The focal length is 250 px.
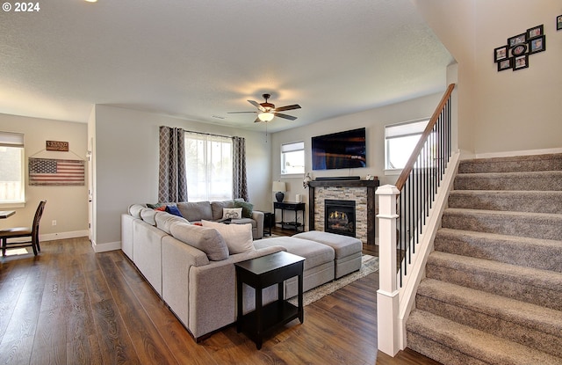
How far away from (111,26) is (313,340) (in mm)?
3361

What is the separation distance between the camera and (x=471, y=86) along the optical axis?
3.62 m

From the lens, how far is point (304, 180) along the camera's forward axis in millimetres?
6469

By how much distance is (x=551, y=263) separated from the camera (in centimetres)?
182

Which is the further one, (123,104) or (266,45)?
(123,104)

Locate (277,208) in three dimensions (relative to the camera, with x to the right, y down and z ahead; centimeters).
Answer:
(-11, 71, 710)

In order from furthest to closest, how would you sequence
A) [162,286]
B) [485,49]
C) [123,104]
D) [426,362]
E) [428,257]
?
[123,104]
[485,49]
[162,286]
[428,257]
[426,362]

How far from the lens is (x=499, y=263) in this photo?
2.01 m

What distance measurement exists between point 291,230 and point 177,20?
5.20 metres

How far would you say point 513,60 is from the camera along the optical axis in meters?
3.35

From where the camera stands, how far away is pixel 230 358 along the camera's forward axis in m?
1.87

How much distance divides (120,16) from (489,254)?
3.77 metres

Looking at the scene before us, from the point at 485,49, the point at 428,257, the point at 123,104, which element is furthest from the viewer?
the point at 123,104

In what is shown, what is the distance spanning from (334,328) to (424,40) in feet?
10.0

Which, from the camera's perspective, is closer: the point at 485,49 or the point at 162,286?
the point at 162,286

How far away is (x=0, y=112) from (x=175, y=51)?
4.95 metres

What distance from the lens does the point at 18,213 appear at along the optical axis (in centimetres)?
530

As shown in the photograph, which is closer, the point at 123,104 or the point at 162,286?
the point at 162,286

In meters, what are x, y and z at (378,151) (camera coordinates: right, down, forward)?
(1.98, -0.62, 5.14)

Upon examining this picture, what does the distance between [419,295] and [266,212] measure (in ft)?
16.3

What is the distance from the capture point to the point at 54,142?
18.8 ft

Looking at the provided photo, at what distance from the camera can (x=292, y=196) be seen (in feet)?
23.1

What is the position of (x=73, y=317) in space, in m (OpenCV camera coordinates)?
(-2.01, 1.31, 2.46)
